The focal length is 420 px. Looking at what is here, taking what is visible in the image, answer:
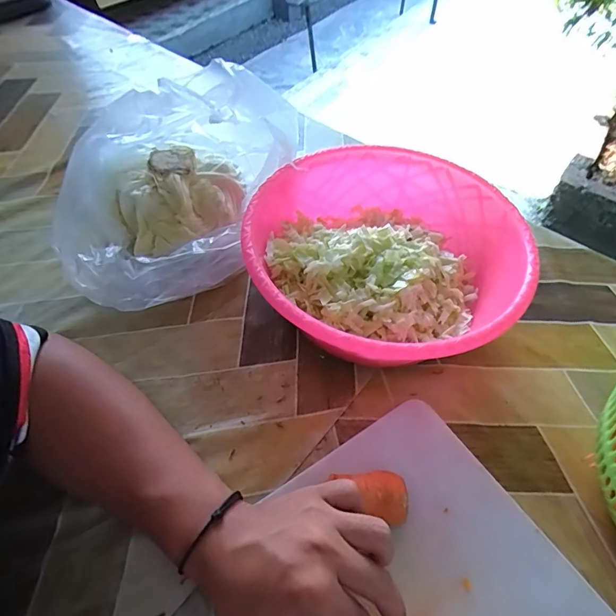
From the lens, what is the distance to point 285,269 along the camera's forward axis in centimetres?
36.7

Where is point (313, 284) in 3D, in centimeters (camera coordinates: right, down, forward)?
(0.4, -2.0, 35.5)

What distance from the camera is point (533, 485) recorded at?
321 millimetres

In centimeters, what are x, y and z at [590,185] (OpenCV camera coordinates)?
(113.8, -49.2, 168.9)

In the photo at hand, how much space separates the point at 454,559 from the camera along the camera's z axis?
0.936 ft

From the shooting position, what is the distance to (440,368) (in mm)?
377

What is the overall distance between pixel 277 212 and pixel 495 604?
34.6 centimetres

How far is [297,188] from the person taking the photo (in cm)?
41.6

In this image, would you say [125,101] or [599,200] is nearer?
[125,101]

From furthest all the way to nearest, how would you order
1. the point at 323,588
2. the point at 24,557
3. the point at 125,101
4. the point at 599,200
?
the point at 599,200 > the point at 125,101 > the point at 24,557 > the point at 323,588

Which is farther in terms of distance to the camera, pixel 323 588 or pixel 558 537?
pixel 558 537

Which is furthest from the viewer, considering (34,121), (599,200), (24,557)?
(599,200)

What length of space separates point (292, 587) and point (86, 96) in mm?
690

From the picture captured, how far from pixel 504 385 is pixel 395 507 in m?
0.156

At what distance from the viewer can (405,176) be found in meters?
0.439

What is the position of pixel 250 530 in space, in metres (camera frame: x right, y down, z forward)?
(-0.034, 0.131, 0.247)

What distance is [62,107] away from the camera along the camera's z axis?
610 mm

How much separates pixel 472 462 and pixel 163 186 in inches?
13.87

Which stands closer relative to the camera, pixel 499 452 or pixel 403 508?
pixel 403 508

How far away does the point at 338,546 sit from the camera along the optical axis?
232 mm

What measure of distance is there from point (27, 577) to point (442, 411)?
319 mm

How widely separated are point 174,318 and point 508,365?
12.33 inches

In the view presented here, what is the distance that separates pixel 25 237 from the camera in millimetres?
449
